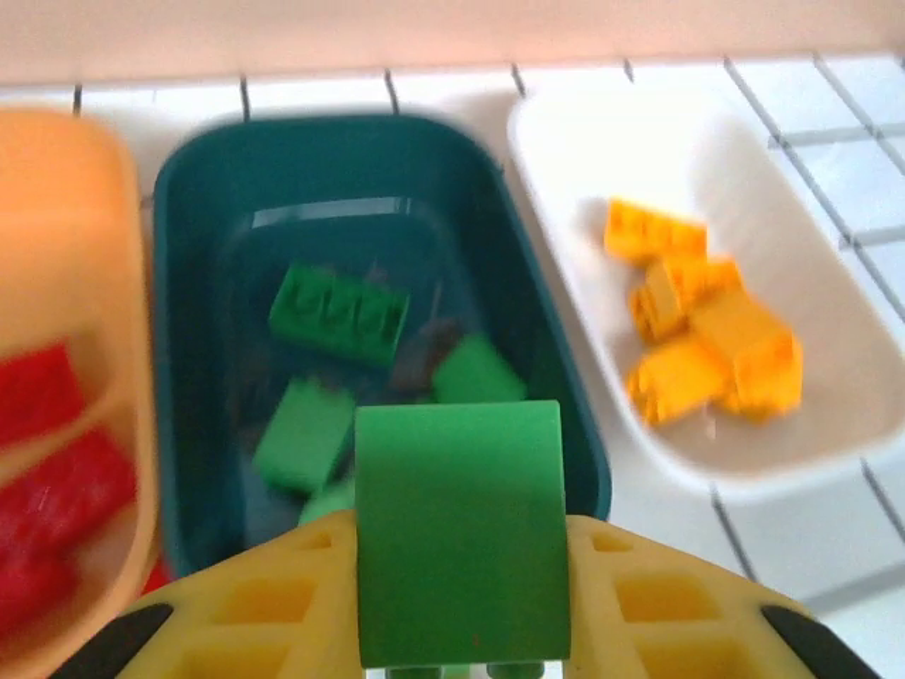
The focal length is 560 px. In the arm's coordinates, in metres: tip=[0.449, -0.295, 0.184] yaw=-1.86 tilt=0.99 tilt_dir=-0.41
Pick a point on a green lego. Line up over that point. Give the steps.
Green lego: at (460, 502)
Where the gripper would land: (458, 546)
Offset right in the picture ~ -0.002 m
Offset up in the picture ~ 0.004 m
Picture right, in the arm's axes = (cos(yaw), sin(yaw)) = (cos(-1.86), sin(-1.86)) = (-0.285, -0.958)
Picture up, in the arm's axes = (-sin(yaw), cos(yaw)) = (0.958, -0.285)
Move = offset right * picture right + offset up * picture up = -0.002 * (-0.285, -0.958) + 0.004 * (0.958, -0.285) = (0.004, 0.001) m
Target = tip + move = (0.449, -0.295) + (0.004, 0.001) = (0.453, -0.294) m
Length of the move = sqrt(0.004**2 + 0.001**2) = 0.004 m
Lined up to begin with (within 0.02 m)? 0.004 < 0.02, so yes
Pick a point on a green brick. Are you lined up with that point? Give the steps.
Green brick: at (303, 442)
Where the gripper would land: (458, 546)
Offset right in the picture ~ -0.040 m
Offset up in the picture ~ 0.063 m
Picture right, in the arm's axes = (cos(yaw), sin(yaw)) = (cos(-1.86), sin(-1.86)) = (-0.285, -0.958)
Picture up, in the arm's axes = (-sin(yaw), cos(yaw)) = (0.958, -0.285)
Move = offset right * picture right + offset up * picture up = -0.040 * (-0.285, -0.958) + 0.063 * (0.958, -0.285) = (0.072, 0.020) m
Target = tip + move = (0.449, -0.295) + (0.072, 0.020) = (0.521, -0.275) m
Length of the move = sqrt(0.072**2 + 0.020**2) = 0.075 m
Lined up (within 0.02 m)? 0.075 >= 0.02, so no
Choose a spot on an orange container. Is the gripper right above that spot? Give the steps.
Orange container: at (74, 289)
Where the gripper would land: (458, 546)
Offset right in the picture ~ -0.166 m
Offset up in the picture ~ 0.146 m
Picture right, in the arm's axes = (cos(yaw), sin(yaw)) = (cos(-1.86), sin(-1.86)) = (-0.285, -0.958)
Picture up, in the arm's axes = (-sin(yaw), cos(yaw)) = (0.958, -0.285)
Move = offset right * picture right + offset up * picture up = -0.166 * (-0.285, -0.958) + 0.146 * (0.958, -0.285) = (0.187, 0.117) m
Target = tip + move = (0.449, -0.295) + (0.187, 0.117) = (0.636, -0.178) m
Length of the move = sqrt(0.187**2 + 0.117**2) = 0.221 m
Lined up (within 0.02 m)? 0.221 >= 0.02, so no
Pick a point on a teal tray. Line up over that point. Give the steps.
Teal tray: at (393, 201)
Where the gripper would land: (458, 546)
Offset right in the picture ~ -0.009 m
Offset up in the picture ~ 0.222 m
Picture right, in the arm's axes = (cos(yaw), sin(yaw)) = (cos(-1.86), sin(-1.86)) = (-0.285, -0.958)
Picture up, in the arm's axes = (-sin(yaw), cos(yaw)) = (0.958, -0.285)
Move = offset right * picture right + offset up * picture up = -0.009 * (-0.285, -0.958) + 0.222 * (0.958, -0.285) = (0.215, -0.055) m
Target = tip + move = (0.449, -0.295) + (0.215, -0.055) = (0.664, -0.350) m
Length of the move = sqrt(0.215**2 + (-0.055)**2) = 0.222 m
Lined up to begin with (within 0.02 m)? 0.222 >= 0.02, so no
